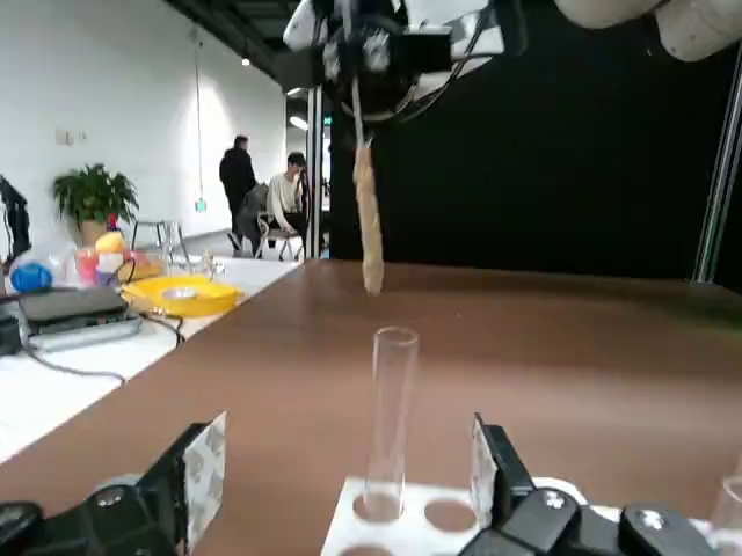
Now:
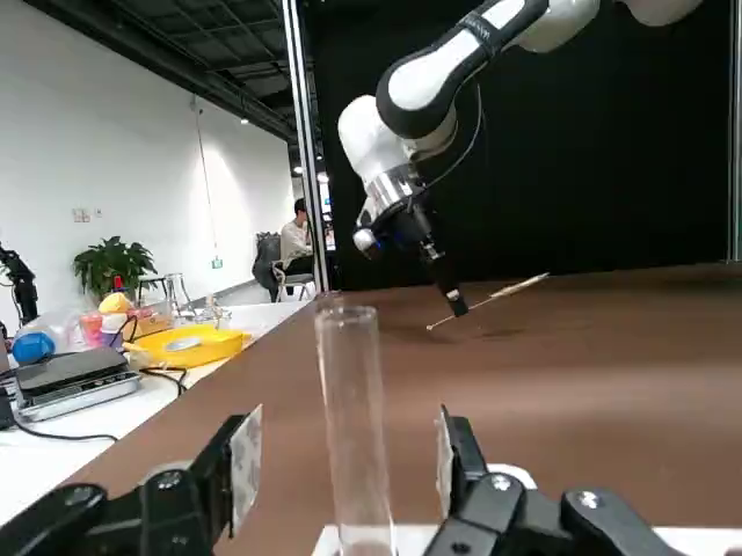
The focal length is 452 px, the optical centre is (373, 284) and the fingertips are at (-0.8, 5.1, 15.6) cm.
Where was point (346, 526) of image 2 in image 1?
[370, 479]
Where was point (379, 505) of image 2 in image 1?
[396, 467]
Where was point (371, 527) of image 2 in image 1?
[388, 482]
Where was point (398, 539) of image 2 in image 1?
[405, 494]
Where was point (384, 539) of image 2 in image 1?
[395, 492]
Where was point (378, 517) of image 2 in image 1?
[394, 476]
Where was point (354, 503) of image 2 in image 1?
[380, 463]
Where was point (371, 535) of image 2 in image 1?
[386, 488]
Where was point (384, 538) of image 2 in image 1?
[395, 491]
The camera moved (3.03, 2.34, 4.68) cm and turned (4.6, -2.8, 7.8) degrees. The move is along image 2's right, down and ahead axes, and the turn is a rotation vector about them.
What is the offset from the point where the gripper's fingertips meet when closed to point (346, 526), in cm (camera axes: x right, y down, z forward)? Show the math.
Same point in image 1: (370, 479)
Lens distortion: small
Corrected for the turn = (370, 479) rotated by (-4.6, 2.8, -7.8) degrees = (423, 521)
Shift in x = 423 - 346 = 77 px
Pixels from centre = 423 - 373 = 50 px
Depth = (focal length · move right - pixels from centre · move ahead) / shift = (452 · 3.03 - 50 · 4.68) / 77 = (1369.56 - 234) / 77 = 1135.56 / 77 = 14.7 cm
Right of the camera = (x - centre x) · depth / focal length = (346 - 373) · 14.7 / 452 = -0.9 cm
Down from the camera = (y - centre y) · depth / focal length = (526 - 284) · 14.7 / 452 = 7.9 cm
Offset = (right, down, depth) - fingertips = (-0.9, 7.9, 14.7) - (-0.8, 5.1, 15.6) = (-0.1, 2.8, -0.9) cm
Between the fingers? no
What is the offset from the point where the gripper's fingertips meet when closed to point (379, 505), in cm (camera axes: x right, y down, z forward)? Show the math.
Same point in image 1: (396, 467)
Lens distortion: small
Corrected for the turn = (396, 467) rotated by (-4.6, 2.8, -7.8) degrees = (448, 505)
Shift in x = 448 - 379 = 69 px
Pixels from centre = 448 - 373 = 75 px
Depth = (focal length · move right - pixels from centre · move ahead) / shift = (452 · 3.03 - 75 · 4.68) / 69 = (1369.56 - 351) / 69 = 1018.56 / 69 = 14.8 cm
Right of the camera = (x - centre x) · depth / focal length = (379 - 373) · 14.8 / 452 = 0.2 cm
Down from the camera = (y - centre y) · depth / focal length = (505 - 284) · 14.8 / 452 = 7.2 cm
Offset = (right, down, depth) - fingertips = (0.2, 7.2, 14.8) - (-0.8, 5.1, 15.6) = (1.0, 2.1, -0.8) cm
Between the fingers? no
